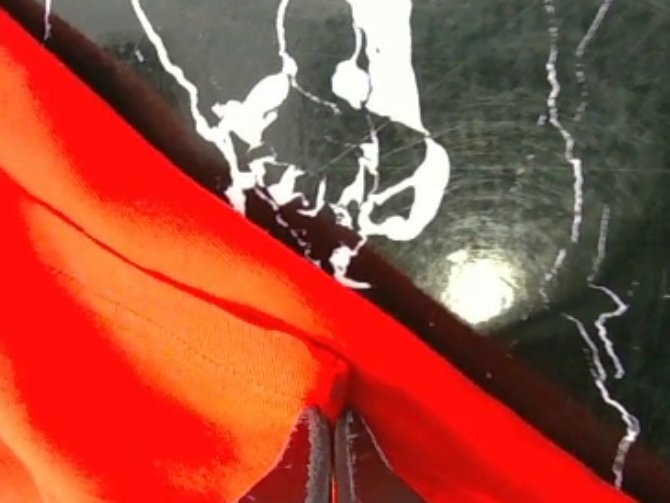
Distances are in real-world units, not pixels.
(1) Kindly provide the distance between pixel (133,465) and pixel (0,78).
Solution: ~9.2 cm
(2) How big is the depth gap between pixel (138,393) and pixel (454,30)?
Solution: ~3.2 cm
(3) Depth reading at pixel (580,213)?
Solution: ~12.3 cm
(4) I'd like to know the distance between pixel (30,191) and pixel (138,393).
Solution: ~5.2 cm
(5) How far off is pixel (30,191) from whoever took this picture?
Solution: ~16.7 cm
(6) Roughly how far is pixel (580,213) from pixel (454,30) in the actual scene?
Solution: ~3.9 cm
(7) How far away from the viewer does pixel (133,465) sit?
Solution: ~15.8 cm
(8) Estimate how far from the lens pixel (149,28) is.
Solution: ~16.2 cm
